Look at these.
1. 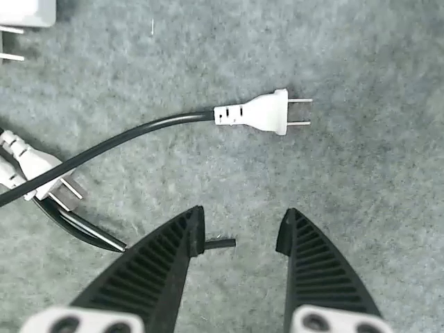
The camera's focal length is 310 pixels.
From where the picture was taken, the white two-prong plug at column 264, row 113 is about 16.9 centimetres away.
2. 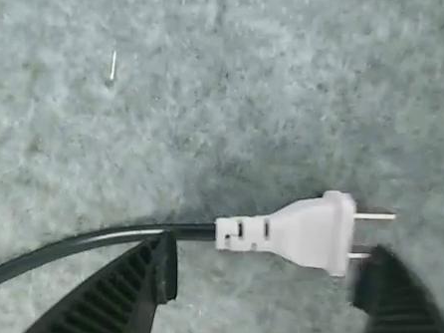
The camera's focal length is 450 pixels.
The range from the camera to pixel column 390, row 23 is 13.6 centimetres.
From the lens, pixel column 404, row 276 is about 10.8 centimetres away.
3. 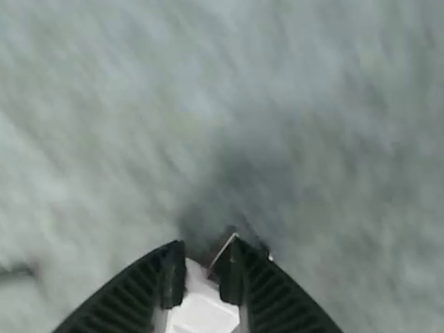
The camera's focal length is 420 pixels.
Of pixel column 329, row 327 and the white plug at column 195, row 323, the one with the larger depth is the white plug at column 195, row 323.
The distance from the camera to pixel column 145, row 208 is 11.4 centimetres.
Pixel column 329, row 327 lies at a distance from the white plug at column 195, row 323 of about 4.1 centimetres.
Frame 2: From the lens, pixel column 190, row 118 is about 13.4 centimetres away.
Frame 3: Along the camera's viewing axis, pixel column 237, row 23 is 9.7 centimetres out.
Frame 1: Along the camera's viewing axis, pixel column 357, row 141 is 19.0 centimetres out.
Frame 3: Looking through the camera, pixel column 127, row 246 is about 11.9 centimetres away.
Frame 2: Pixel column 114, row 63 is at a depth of 12.8 centimetres.
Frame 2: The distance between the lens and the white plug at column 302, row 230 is 13.1 centimetres.
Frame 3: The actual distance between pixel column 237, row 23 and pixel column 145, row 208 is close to 5.2 centimetres.
